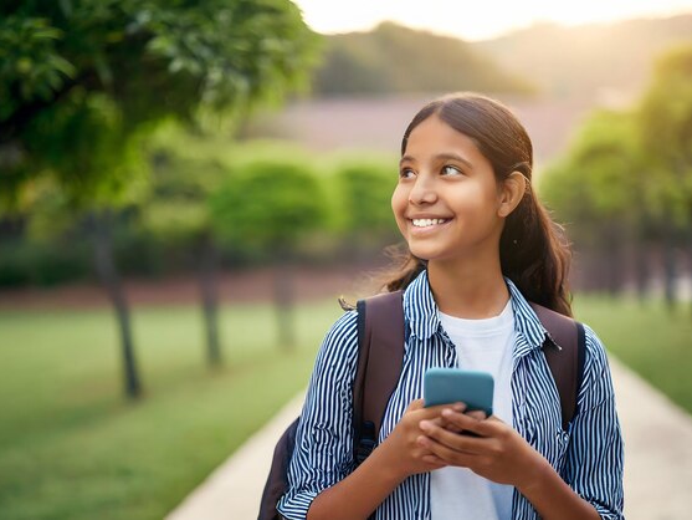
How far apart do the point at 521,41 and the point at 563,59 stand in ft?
12.3

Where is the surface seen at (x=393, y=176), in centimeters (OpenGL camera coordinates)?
(123, 218, -2361)

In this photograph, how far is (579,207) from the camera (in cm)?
2562

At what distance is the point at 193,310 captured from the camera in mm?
29490

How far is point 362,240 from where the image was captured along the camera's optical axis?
38720 millimetres

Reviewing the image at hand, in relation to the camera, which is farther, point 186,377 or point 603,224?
point 603,224

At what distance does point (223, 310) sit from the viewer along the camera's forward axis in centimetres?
2971

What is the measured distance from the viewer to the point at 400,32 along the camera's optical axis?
5654 cm

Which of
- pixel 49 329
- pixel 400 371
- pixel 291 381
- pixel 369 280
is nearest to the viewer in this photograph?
pixel 400 371

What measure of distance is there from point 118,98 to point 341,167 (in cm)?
1672

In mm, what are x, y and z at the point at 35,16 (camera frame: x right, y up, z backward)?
(-1662, 1299, -4844)

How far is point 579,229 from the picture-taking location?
98.0 ft

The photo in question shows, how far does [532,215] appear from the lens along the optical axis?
6.74ft

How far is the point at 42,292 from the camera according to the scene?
34.4 meters

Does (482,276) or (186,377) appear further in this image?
(186,377)

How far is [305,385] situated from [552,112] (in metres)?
35.8

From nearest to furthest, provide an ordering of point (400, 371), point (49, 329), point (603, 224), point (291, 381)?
point (400, 371) < point (291, 381) < point (49, 329) < point (603, 224)

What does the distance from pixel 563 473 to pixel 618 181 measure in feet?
58.7

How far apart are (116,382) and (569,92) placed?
44.8 metres

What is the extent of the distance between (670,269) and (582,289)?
1726 cm

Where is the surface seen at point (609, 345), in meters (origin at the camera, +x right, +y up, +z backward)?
(3.91, -1.26, -13.45)

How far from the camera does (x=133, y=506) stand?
597cm

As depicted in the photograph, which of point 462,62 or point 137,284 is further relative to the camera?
point 462,62
